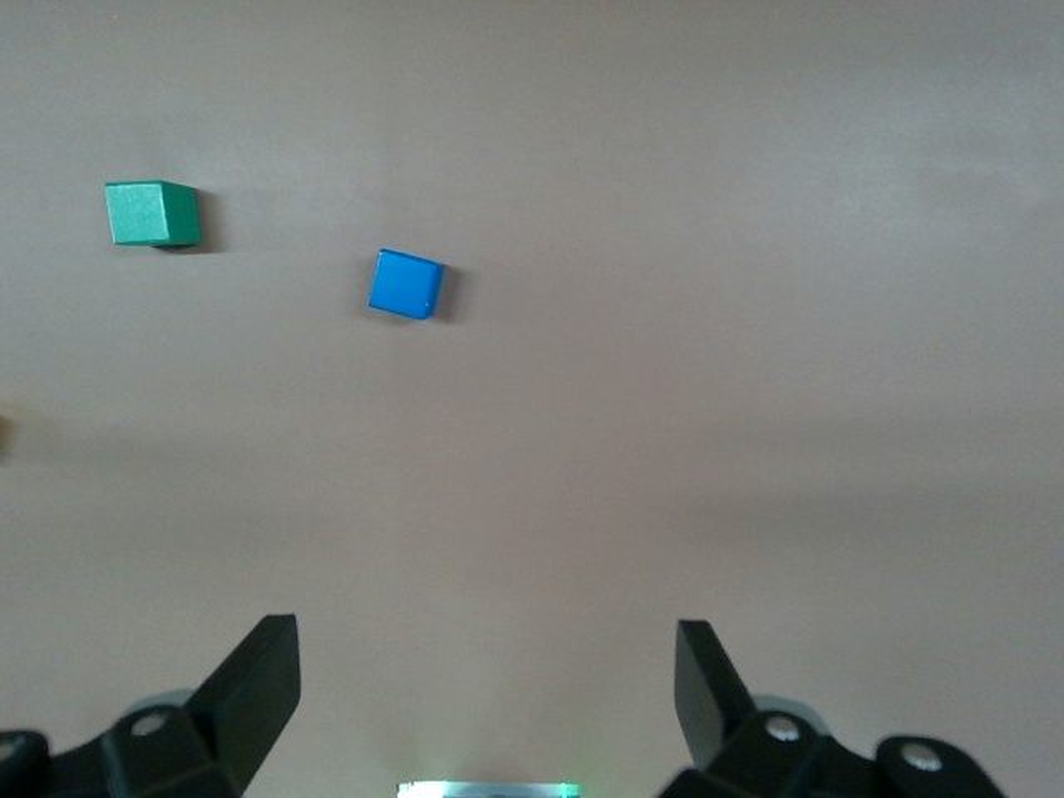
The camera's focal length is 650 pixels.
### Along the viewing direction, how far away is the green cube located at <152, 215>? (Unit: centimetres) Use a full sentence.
The green cube located at <152, 215> is at a depth of 52.4 centimeters.

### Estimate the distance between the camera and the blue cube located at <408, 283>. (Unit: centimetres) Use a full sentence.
The scene depth at the blue cube located at <408, 283> is 53.5 centimeters.

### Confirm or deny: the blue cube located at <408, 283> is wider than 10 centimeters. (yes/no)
no

